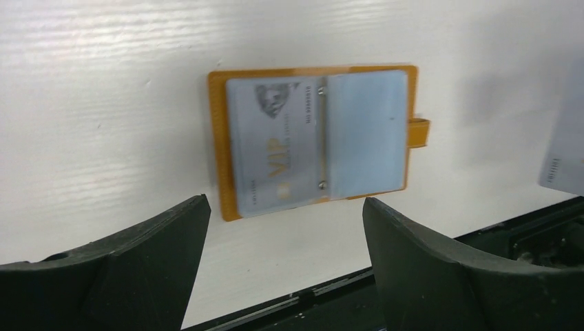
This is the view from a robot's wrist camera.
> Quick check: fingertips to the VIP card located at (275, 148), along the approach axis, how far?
5.9 cm
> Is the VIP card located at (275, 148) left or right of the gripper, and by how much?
left 1.0 cm
